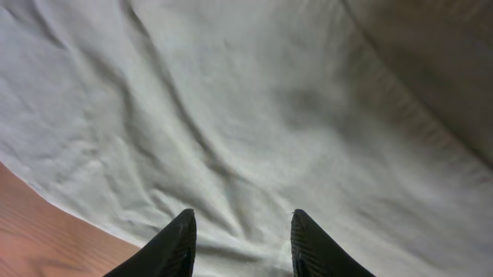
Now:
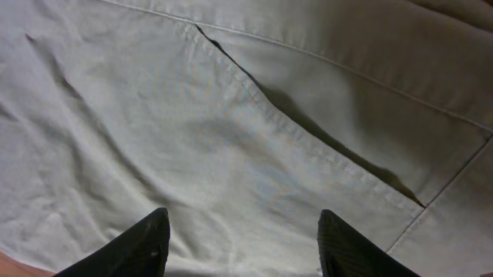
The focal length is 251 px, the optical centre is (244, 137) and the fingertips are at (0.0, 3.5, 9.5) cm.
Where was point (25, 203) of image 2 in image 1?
[64, 143]
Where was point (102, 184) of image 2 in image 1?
[153, 139]
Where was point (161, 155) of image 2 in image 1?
[233, 121]
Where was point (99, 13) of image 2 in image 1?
out of view
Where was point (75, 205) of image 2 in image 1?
[120, 156]
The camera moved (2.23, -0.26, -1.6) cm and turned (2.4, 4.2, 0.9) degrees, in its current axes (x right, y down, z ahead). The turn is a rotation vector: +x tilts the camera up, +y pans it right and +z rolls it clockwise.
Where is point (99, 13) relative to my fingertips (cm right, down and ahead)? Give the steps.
Same point in image 1: out of view, so can't triangulate
Depth by eye ≈ 17.3 cm
Right of the camera ≈ -10.1 cm
Down from the camera ≈ -8.7 cm
Offset = (right, down, depth) - fingertips = (-10.1, -8.7, 17.3) - (0.0, 3.5, 9.5) = (-10.1, -12.2, 7.8) cm
Between the fingers? no
